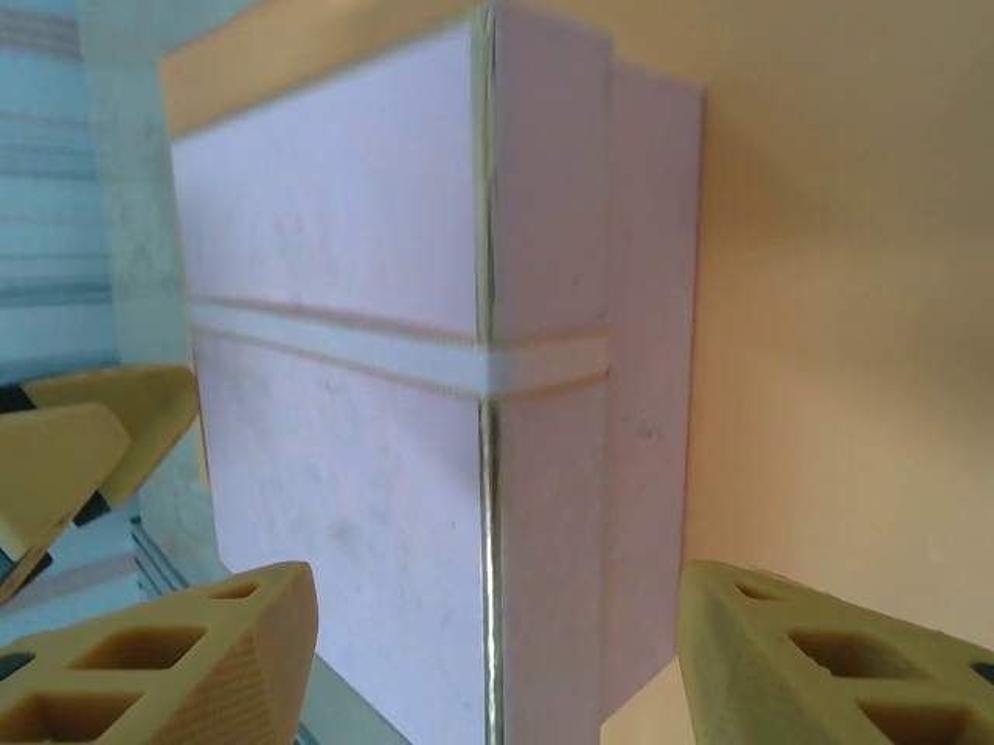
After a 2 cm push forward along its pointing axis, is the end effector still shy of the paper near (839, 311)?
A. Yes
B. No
A
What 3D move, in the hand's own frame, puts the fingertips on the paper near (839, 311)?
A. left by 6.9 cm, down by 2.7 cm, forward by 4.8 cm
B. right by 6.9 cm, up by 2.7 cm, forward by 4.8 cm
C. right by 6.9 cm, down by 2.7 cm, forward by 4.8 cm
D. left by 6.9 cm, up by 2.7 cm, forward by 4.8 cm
B
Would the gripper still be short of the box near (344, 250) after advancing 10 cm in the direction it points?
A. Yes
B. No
B
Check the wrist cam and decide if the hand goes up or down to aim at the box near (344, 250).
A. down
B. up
B
